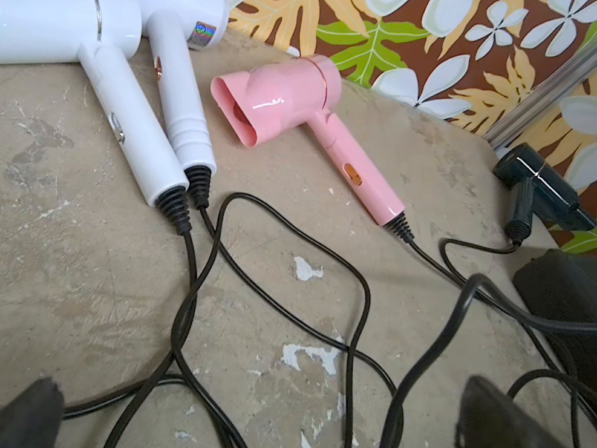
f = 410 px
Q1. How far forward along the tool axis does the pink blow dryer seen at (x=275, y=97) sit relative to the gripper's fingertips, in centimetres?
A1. 30.9

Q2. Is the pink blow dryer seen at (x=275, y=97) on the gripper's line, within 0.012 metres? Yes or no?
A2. No

